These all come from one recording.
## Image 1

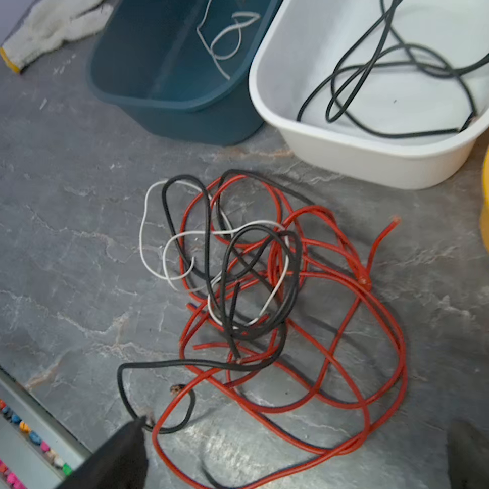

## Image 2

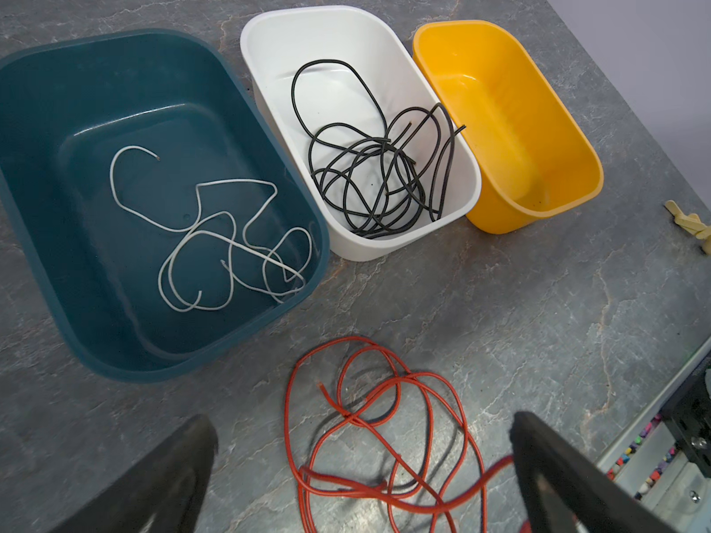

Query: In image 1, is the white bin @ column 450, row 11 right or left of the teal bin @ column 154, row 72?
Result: right
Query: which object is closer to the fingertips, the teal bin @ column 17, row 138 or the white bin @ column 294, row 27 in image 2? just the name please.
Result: the teal bin
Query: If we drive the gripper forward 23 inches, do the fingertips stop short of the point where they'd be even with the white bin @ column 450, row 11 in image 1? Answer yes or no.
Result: no
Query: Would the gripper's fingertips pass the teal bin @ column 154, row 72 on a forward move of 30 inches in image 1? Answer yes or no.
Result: yes
